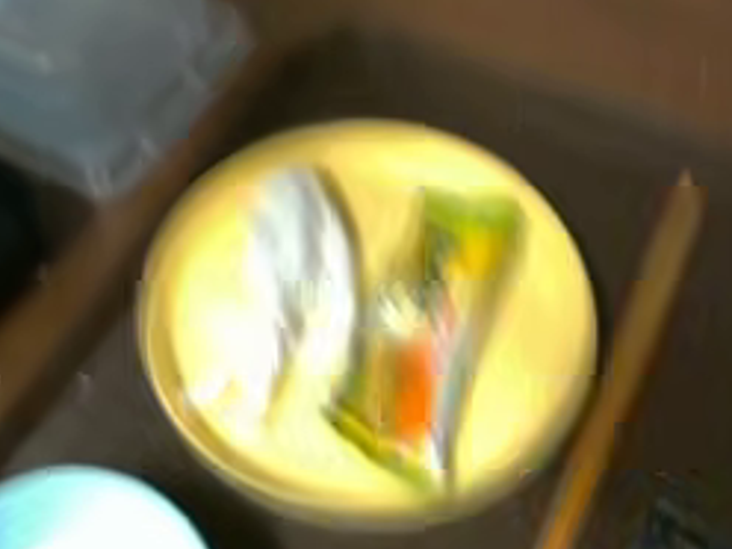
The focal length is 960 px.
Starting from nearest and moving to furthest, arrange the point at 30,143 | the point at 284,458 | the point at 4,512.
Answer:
the point at 4,512, the point at 284,458, the point at 30,143

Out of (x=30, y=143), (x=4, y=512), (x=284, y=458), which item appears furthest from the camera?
(x=30, y=143)

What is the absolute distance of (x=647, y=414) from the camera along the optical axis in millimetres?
410

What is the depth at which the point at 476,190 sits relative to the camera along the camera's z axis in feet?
1.48

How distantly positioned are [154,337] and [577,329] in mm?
173

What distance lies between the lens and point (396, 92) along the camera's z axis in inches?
19.71

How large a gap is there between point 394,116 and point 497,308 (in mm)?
119

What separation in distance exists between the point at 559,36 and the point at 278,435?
0.26 meters

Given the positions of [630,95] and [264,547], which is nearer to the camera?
[264,547]

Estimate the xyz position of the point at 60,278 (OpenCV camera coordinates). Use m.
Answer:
(-0.148, 0.003, 0.451)

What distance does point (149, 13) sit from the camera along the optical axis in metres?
0.45

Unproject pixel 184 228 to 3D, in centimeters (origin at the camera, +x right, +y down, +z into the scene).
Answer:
(-8.5, -2.1, 44.3)

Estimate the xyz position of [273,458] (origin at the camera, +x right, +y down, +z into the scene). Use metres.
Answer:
(-0.039, 0.076, 0.401)

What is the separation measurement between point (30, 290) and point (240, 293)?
0.10 meters

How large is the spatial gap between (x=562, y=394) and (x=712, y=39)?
21.6cm

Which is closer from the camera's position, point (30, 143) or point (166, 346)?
point (166, 346)

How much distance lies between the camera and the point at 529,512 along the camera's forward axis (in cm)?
39.1

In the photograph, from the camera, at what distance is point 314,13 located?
53.7 centimetres

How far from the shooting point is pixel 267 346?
425 mm

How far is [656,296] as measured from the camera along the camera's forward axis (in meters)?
0.43

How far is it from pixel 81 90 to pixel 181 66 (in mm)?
89

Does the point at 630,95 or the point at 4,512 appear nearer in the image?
the point at 4,512

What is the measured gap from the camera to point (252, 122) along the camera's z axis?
49.4 centimetres
